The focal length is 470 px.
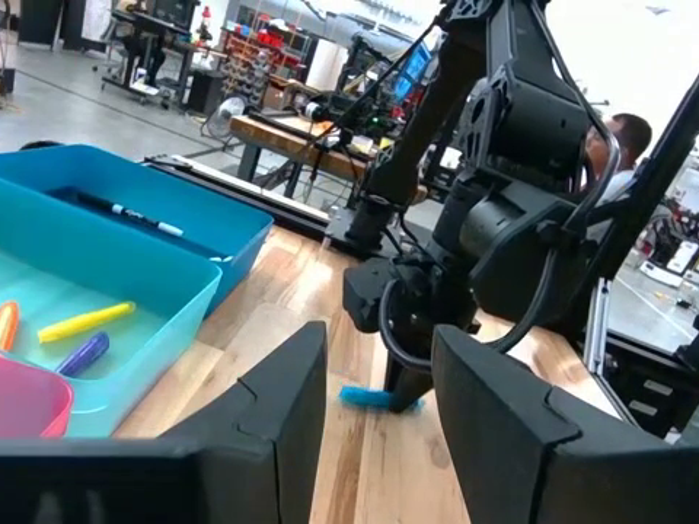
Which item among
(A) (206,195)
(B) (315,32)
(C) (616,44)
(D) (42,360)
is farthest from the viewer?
(B) (315,32)

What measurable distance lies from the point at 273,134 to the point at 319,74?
0.83m

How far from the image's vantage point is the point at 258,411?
6.4cm

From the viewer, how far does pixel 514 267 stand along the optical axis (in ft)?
0.89

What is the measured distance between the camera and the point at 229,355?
407mm

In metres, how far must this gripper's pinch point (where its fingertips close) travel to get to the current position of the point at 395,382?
0.33

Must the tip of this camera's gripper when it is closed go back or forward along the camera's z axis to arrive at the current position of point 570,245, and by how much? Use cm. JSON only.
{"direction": "forward", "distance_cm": 15.7}

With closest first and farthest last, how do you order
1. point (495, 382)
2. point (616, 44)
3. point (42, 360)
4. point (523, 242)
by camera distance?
point (495, 382), point (523, 242), point (42, 360), point (616, 44)

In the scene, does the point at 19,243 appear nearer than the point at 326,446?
No

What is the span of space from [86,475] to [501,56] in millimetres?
426

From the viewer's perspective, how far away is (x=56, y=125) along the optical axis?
10.730 feet

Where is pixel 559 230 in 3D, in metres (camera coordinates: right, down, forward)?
(0.119, -0.018, 0.268)

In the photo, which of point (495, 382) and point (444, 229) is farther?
point (444, 229)

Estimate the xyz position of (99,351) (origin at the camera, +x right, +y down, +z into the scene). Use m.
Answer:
(-0.183, 0.066, 0.341)

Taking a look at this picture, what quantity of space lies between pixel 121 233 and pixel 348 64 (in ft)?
6.79

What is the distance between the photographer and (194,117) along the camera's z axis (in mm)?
4715

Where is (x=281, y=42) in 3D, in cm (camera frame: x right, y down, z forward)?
(-62.6, -202.1, 435.1)

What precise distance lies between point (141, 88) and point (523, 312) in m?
5.17

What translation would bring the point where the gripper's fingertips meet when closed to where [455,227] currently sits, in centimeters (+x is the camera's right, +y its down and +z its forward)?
(6.8, -4.5, 23.8)

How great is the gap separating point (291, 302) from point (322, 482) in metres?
0.25

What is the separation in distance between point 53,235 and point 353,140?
151.4cm

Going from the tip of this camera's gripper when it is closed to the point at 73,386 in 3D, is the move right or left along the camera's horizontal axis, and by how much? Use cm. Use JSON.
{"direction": "left", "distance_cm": 14.7}

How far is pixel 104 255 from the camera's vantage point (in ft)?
1.33

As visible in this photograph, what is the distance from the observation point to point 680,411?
794mm

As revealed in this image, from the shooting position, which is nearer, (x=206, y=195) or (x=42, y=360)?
(x=42, y=360)

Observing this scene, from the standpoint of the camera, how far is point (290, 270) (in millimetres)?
624

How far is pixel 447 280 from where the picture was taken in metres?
0.36
